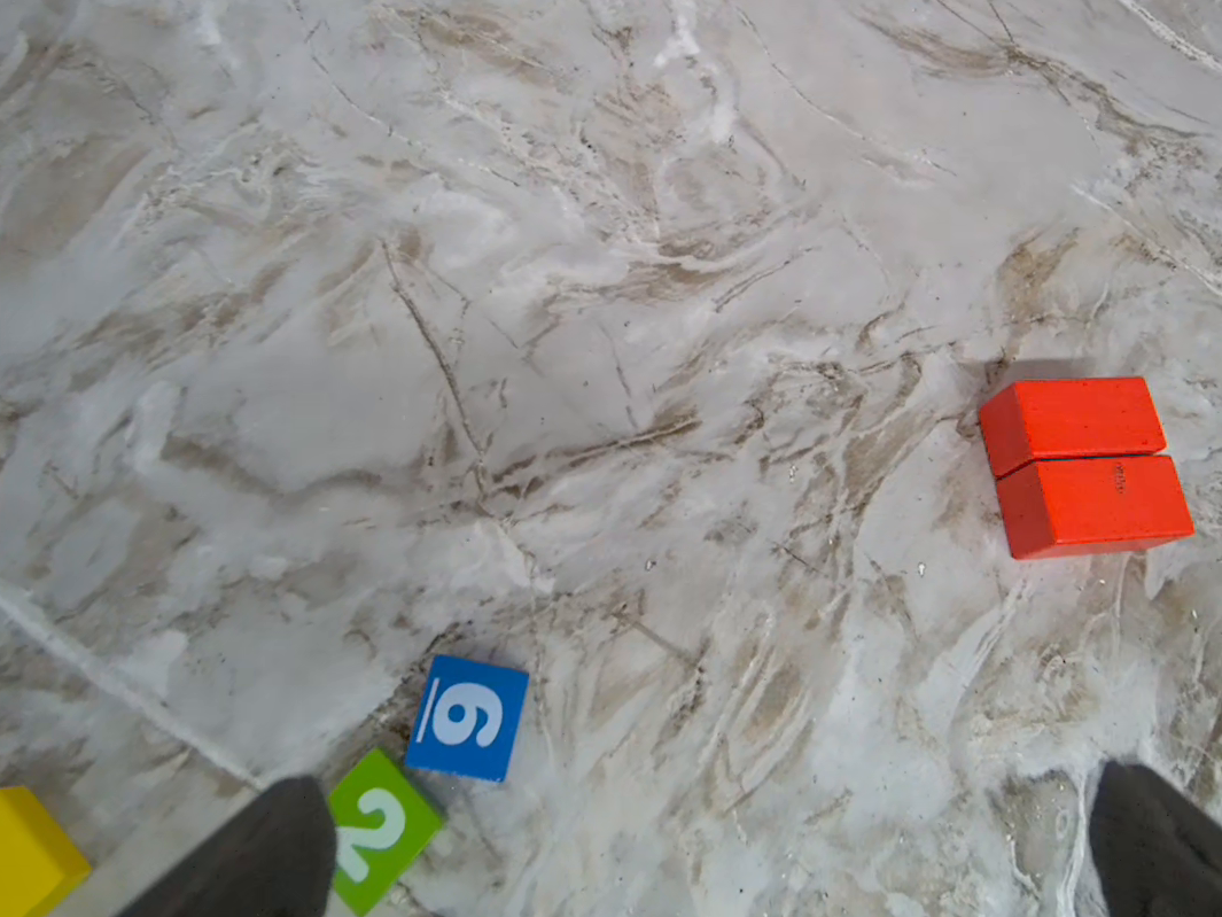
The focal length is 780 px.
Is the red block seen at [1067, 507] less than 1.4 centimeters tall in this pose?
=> no
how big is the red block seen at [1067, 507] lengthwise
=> around 6.7 centimeters
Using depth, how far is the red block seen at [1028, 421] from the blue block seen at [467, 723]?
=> About 21.9 centimeters apart.
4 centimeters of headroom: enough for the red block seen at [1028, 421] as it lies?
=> yes
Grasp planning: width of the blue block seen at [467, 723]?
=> It measures about 3.0 centimeters.
